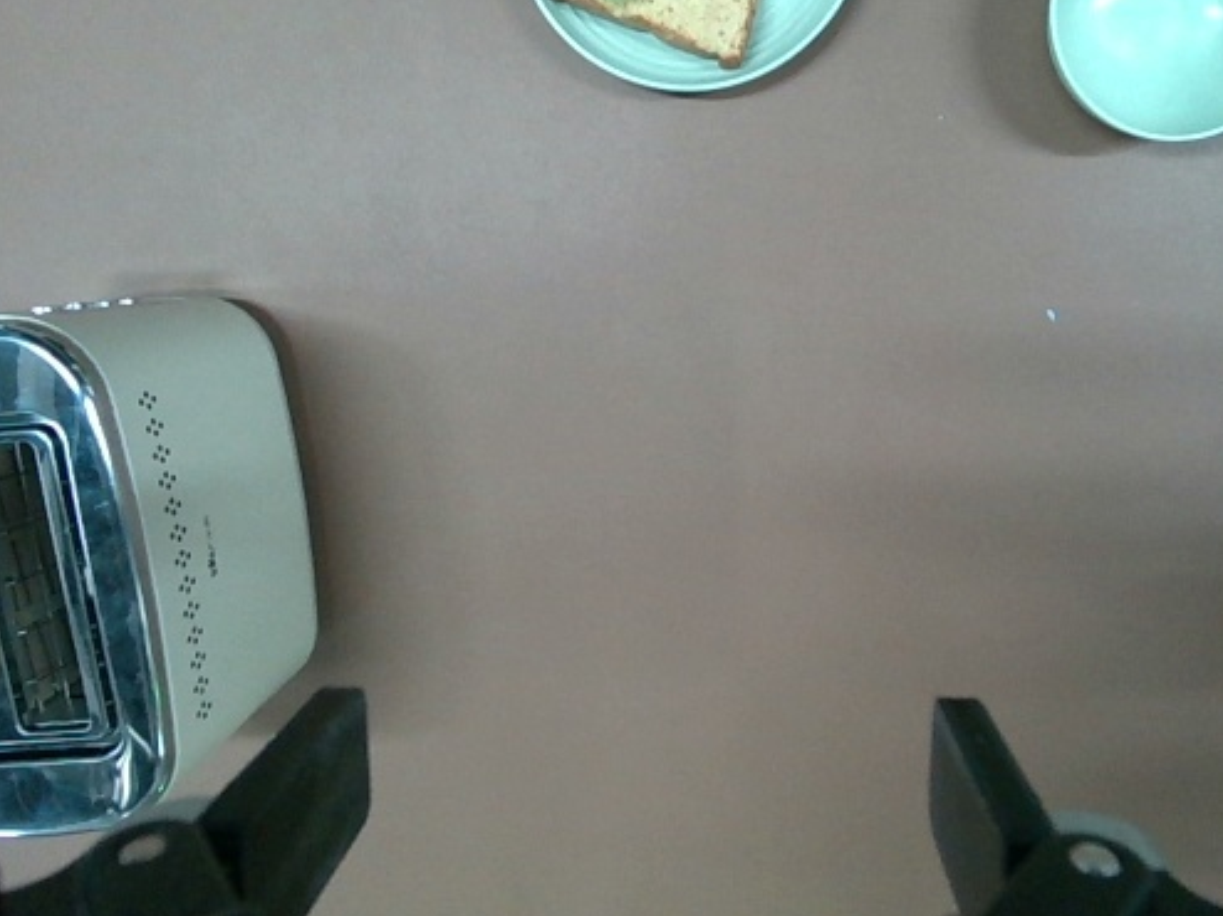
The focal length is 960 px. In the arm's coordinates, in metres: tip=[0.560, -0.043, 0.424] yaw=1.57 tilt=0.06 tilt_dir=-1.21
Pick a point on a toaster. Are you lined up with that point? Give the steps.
Toaster: pixel (95, 565)
Spot straight below the gripper: (732, 412)
Gap right in the picture ~ -0.288 m
Gap up in the picture ~ -0.045 m
Picture right, in the arm's axes = (cos(yaw), sin(yaw)) = (cos(1.57), sin(1.57)) = (0.001, 1.000)
Picture up, in the arm's axes = (-sin(yaw), cos(yaw)) = (-1.000, 0.001)
Move = gap right * picture right + gap up * picture up = -0.288 * (0.001, 1.000) + (-0.045) * (-1.000, 0.001) = (0.045, -0.288) m
Target = tip + move = (0.560, -0.043) + (0.045, -0.288) = (0.605, -0.331) m
Distance to move = sqrt(0.045**2 + (-0.288)**2) = 0.291 m
Lined up (within 0.02 m)? 0.291 >= 0.02, so no
